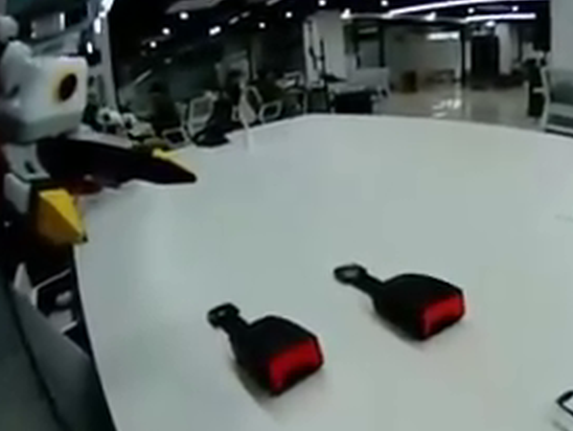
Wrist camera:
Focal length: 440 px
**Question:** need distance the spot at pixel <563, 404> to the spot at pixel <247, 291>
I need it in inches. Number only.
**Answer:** 12.9

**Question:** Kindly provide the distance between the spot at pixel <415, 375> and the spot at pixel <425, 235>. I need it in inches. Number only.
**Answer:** 10.1

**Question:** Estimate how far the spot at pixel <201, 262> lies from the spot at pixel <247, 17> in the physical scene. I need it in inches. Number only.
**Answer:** 263.7

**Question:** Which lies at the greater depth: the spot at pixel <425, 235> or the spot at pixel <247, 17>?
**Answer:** spot at pixel <247, 17>

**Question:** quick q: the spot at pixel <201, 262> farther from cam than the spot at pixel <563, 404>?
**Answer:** Yes.

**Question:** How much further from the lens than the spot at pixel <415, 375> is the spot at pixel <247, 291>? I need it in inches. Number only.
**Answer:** 7.0

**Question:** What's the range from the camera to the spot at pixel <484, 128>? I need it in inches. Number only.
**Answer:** 47.5

